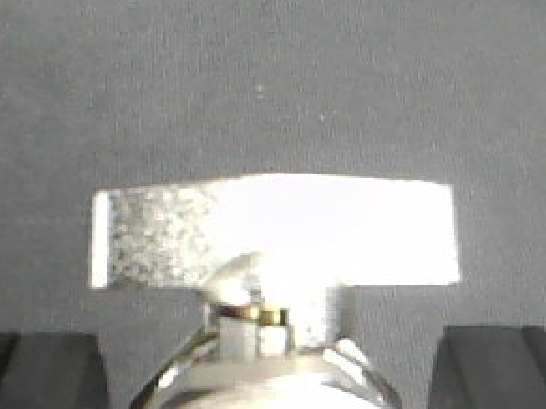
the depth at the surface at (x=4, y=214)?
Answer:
The surface at (x=4, y=214) sits 19 inches from the camera.
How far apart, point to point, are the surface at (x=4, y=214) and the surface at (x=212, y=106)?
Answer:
A straight line from the surface at (x=4, y=214) to the surface at (x=212, y=106) would be 5 inches long.
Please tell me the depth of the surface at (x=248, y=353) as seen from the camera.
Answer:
The surface at (x=248, y=353) lies at roughly 4 inches from the camera.
